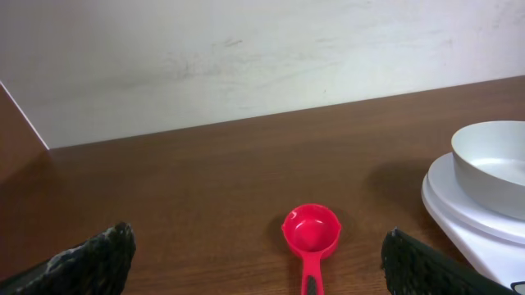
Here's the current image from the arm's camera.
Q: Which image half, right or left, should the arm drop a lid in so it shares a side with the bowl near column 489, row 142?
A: Right
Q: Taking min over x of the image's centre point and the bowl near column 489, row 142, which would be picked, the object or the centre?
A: The centre
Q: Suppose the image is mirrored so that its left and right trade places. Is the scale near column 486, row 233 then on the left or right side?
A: Left
